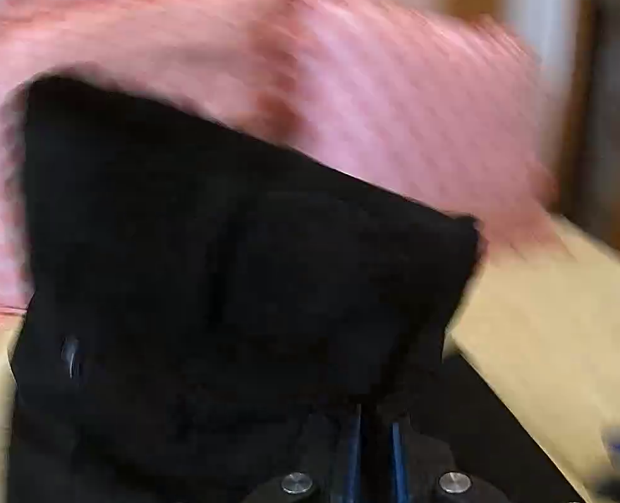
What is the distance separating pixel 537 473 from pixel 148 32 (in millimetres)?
616

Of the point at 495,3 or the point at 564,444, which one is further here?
the point at 495,3

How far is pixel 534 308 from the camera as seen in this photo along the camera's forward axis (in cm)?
39.2

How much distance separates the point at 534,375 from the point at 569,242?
42.8 cm

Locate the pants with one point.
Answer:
(227, 278)

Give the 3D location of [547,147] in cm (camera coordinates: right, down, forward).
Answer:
(56.2, -27.7, 80.1)

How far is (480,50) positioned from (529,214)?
293 mm

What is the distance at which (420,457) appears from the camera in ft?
0.248

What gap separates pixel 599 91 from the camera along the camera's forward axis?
1288 millimetres

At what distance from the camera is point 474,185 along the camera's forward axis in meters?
0.528

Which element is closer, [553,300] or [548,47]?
[553,300]

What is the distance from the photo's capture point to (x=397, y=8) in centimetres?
52.4

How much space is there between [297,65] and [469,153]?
0.934 feet

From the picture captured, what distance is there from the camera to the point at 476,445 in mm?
223

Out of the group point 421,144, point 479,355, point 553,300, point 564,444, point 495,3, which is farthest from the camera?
point 495,3

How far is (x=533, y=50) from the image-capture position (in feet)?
2.242

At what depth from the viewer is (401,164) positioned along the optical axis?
1.670 ft

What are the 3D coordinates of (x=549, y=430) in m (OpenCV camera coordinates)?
(0.178, 0.131, 0.228)
